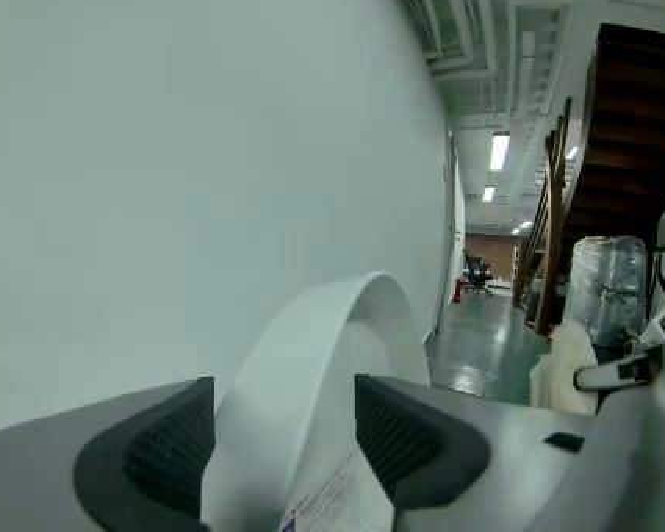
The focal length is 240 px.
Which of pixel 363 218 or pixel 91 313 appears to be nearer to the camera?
pixel 91 313

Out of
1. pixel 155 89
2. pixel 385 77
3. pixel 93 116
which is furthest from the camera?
pixel 385 77

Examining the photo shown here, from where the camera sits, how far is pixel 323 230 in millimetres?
412

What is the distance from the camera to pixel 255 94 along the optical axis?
25.6cm

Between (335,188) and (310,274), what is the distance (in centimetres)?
17.0

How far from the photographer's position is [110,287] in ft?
0.49

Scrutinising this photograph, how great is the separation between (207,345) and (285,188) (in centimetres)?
23.3

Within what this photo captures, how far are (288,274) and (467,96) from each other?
92.40 inches

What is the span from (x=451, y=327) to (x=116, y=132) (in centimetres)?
260.1

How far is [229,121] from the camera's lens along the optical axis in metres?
0.23

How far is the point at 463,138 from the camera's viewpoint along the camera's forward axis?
2174 millimetres

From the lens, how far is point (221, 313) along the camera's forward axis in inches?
9.94

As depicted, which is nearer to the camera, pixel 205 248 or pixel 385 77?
pixel 205 248

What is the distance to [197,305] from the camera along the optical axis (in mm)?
226

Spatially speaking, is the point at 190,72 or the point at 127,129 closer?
the point at 127,129

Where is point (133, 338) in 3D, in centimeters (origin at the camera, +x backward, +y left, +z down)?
(-16.8, 18.4, 7.0)

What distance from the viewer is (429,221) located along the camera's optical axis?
1247 mm

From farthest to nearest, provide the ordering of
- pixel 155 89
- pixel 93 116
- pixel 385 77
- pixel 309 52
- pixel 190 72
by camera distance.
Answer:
pixel 385 77 → pixel 309 52 → pixel 190 72 → pixel 155 89 → pixel 93 116

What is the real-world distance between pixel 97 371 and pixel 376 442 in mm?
236

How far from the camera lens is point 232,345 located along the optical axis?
270 millimetres

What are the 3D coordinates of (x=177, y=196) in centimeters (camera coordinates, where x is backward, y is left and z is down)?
(-19.4, 14.9, -7.0)

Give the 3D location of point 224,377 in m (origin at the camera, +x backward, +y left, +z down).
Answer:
(-0.261, 0.133, 0.144)

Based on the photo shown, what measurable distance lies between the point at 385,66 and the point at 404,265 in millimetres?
689
